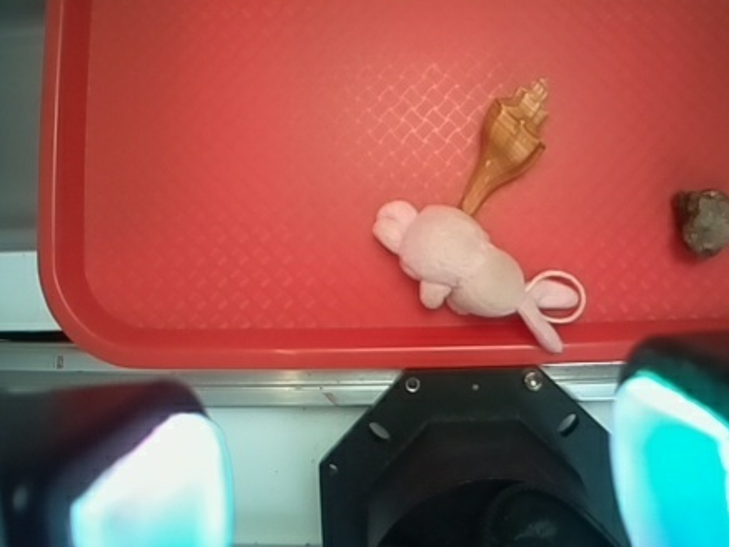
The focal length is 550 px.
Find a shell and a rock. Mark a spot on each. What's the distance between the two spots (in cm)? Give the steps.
Shell: at (510, 145), depth ≈ 26.2 cm
Rock: at (709, 220), depth ≈ 26.1 cm
Gap across the image ≈ 10.3 cm
Depth gap = 26.2 - 26.1 = 0.1 cm
Total distance = √(gap across the image² + depth gap²) = √(10.3² + 0.1²) = 10.3 cm
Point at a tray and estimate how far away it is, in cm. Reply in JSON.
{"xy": [79, 115], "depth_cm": 28.1}
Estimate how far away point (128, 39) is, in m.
0.287
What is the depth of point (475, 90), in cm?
28.9
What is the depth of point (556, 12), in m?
0.293
